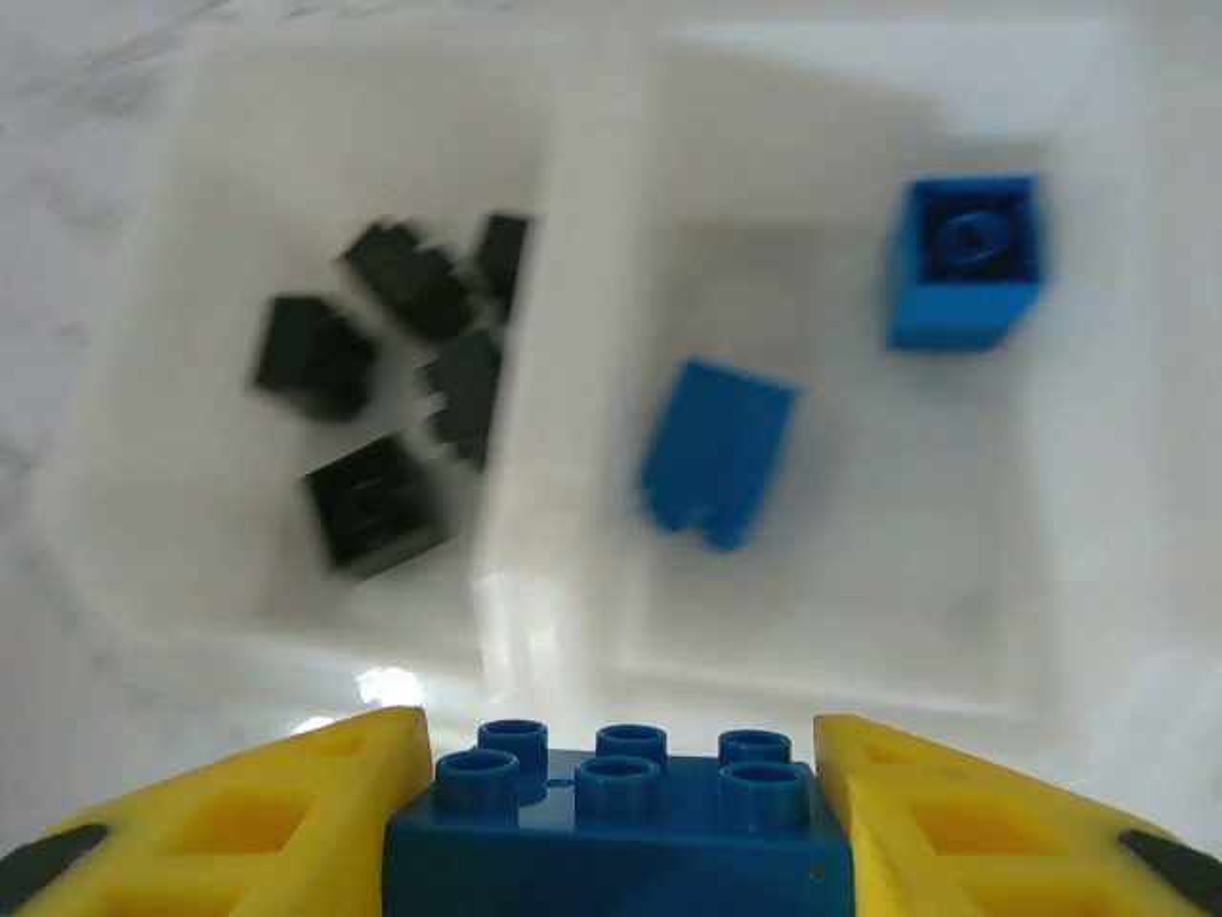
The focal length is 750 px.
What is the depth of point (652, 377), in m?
0.232
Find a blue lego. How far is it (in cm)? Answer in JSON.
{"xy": [969, 266], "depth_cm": 18.8}
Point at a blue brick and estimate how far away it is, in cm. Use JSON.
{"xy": [715, 453], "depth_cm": 19.2}
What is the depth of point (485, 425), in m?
0.206
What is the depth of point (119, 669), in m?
0.242
